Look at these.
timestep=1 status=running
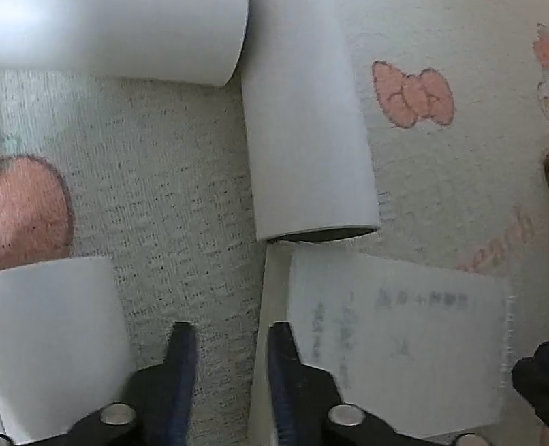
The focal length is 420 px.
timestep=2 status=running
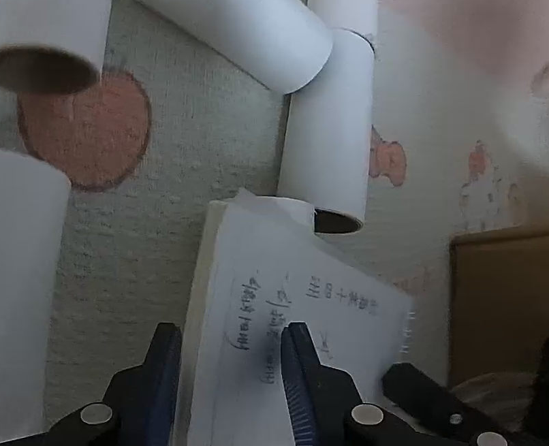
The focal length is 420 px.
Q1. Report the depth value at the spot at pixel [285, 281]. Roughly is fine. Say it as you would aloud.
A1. Fifteen centimetres

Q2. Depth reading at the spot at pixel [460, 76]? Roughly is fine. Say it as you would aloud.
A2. Forty-two centimetres

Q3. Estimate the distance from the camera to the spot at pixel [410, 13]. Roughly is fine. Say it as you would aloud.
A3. Thirty-five centimetres

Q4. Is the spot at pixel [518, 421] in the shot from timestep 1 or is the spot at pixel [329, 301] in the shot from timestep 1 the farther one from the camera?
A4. The spot at pixel [518, 421] in the shot from timestep 1

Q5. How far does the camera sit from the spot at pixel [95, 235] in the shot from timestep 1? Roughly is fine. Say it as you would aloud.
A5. Fourteen centimetres

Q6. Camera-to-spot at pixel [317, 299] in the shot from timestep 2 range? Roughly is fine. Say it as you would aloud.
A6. Sixteen centimetres

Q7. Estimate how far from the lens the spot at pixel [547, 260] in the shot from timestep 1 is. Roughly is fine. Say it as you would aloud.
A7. Twenty-three centimetres

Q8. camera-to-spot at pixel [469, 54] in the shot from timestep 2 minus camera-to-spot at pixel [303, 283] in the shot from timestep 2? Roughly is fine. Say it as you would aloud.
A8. Twenty-eight centimetres

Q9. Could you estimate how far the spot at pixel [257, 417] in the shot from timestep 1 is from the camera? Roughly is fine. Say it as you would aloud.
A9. Fourteen centimetres

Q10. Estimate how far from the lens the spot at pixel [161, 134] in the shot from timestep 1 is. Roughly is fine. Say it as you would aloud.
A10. Fifteen centimetres

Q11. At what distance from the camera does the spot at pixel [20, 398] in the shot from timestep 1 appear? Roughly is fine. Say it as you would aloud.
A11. Eight centimetres

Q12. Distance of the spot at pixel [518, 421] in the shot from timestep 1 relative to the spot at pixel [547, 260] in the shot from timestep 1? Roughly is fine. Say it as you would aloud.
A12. Ten centimetres

